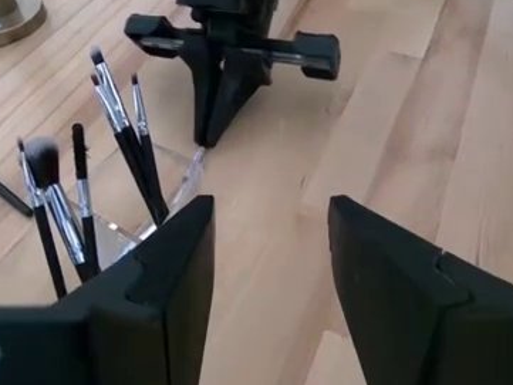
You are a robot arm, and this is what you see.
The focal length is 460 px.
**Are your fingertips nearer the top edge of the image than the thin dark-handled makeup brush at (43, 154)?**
Nope

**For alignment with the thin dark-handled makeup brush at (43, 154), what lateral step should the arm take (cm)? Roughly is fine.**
Left 11 cm

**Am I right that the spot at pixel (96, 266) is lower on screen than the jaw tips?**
Yep

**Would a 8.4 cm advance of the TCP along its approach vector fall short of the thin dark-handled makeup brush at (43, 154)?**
Yep

